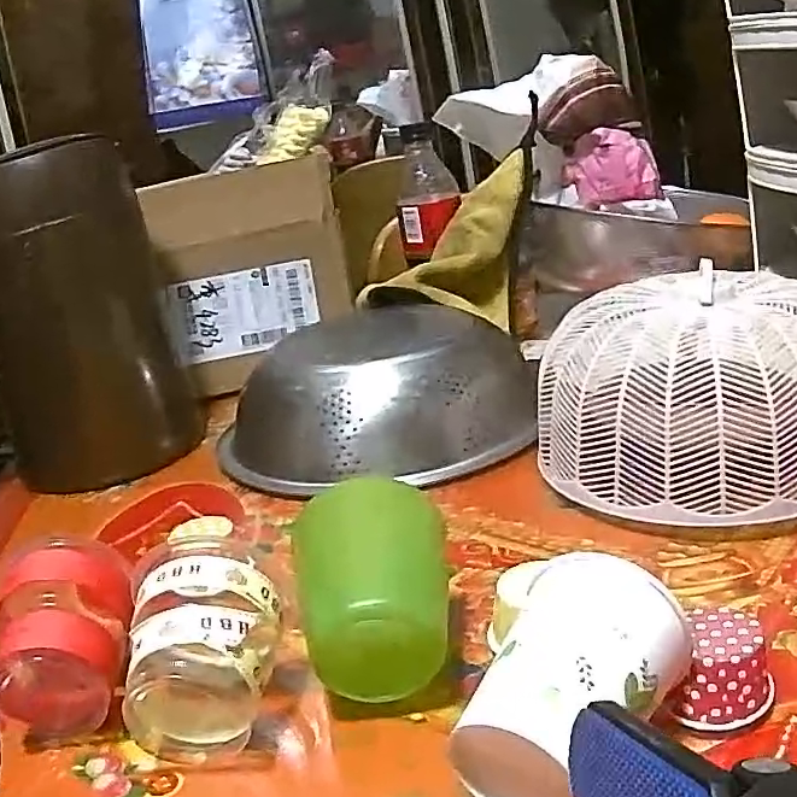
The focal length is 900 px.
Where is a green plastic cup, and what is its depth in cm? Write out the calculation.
Location: (368, 545)
Edges: (298, 594), (446, 585)
Apparent span = sqrt((446 - 298)**2 + (594 - 585)**2) = 148 px
Physical span ~ 6.3 cm
Depth = focal length * physical span / apparent span = 900 * 6.3 / 148 = 38.3 cm
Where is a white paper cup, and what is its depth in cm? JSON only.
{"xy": [602, 633], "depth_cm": 28.9}
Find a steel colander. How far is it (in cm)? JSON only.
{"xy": [421, 393], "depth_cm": 58.8}
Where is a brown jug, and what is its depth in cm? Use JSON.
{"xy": [87, 378], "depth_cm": 65.7}
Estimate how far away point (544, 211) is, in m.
0.735
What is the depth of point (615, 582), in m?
0.301
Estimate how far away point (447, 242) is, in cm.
75.4
